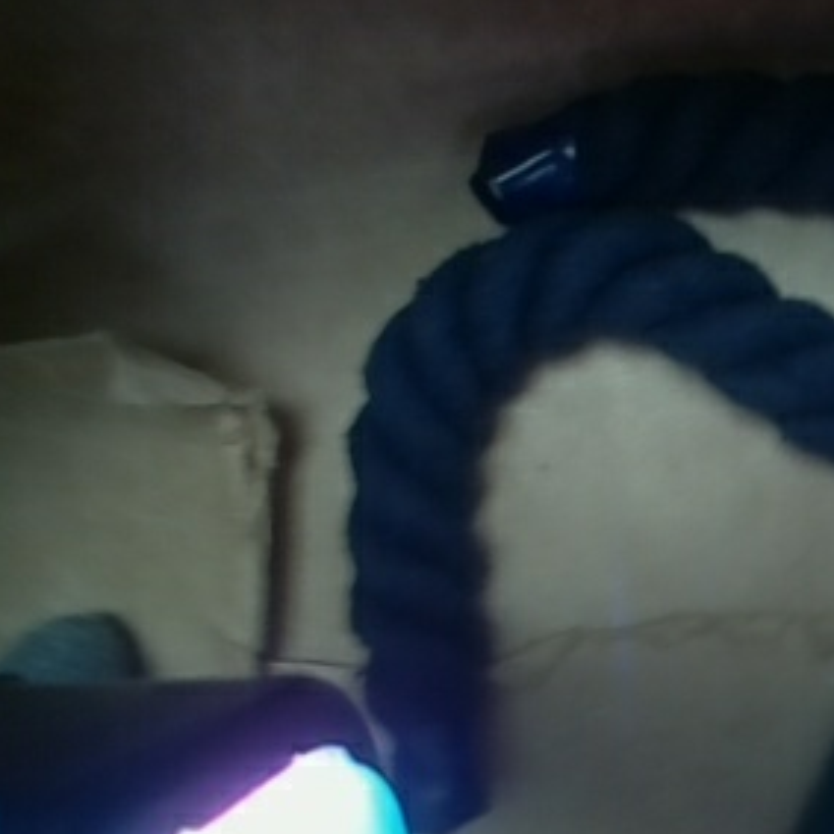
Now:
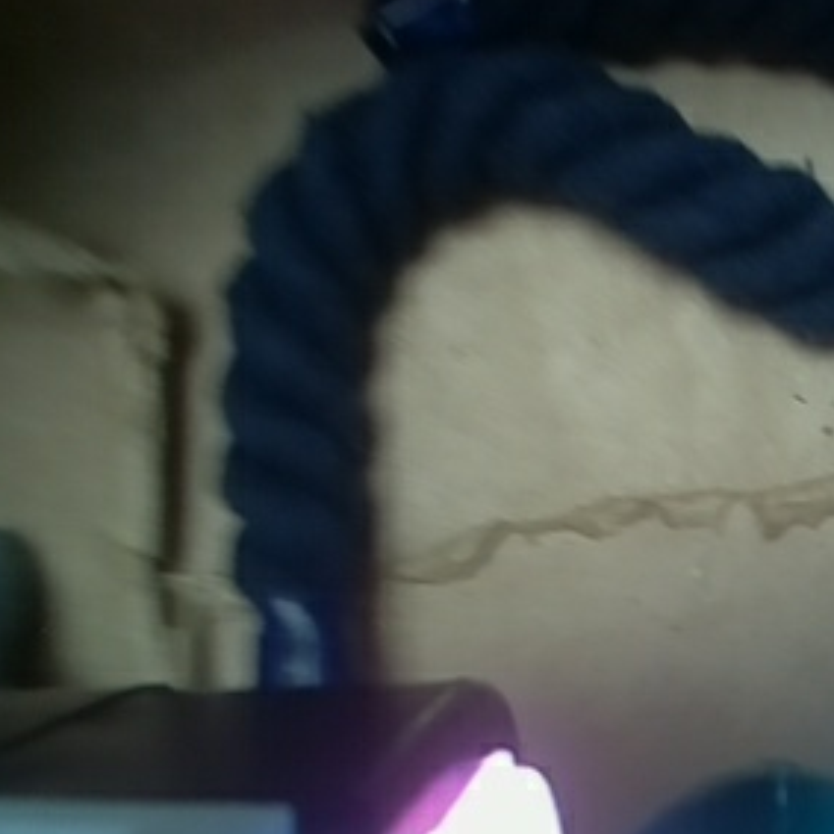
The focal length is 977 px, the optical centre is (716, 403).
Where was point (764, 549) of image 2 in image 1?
[814, 667]
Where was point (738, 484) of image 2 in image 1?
[794, 607]
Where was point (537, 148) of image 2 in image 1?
[636, 311]
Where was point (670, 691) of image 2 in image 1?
[728, 788]
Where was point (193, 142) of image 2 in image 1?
[302, 261]
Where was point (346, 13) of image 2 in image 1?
[451, 146]
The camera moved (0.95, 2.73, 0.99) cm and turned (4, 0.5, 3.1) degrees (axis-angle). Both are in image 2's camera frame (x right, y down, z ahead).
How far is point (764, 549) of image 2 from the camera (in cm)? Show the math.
Match in image 1: (814, 667)
Lens distortion: small
Corrected for the turn = (814, 667) rotated by (-4, -0.5, -3.1) degrees = (824, 736)
Parallax in y = 736 - 549 = 187 px
Pixels from centre = 736 - 403 = 333 px
Depth = (focal length · move down - pixels from centre · move ahead) / parallax = (977 · 2.73 - 333 · 0.99) / 187 = (2667.21 - 329.67) / 187 = 2337.54 / 187 = 12.5 cm
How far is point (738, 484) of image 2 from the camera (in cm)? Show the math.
Match in image 1: (794, 607)
Lens distortion: small
Corrected for the turn = (794, 607) rotated by (-4, -0.5, -3.1) degrees = (800, 675)
Parallax in y = 675 - 484 = 191 px
Pixels from centre = 675 - 403 = 272 px
Depth = (focal length · move down - pixels from centre · move ahead) / parallax = (977 · 2.73 - 272 · 0.99) / 191 = (2667.21 - 269.28) / 191 = 2397.93 / 191 = 12.6 cm
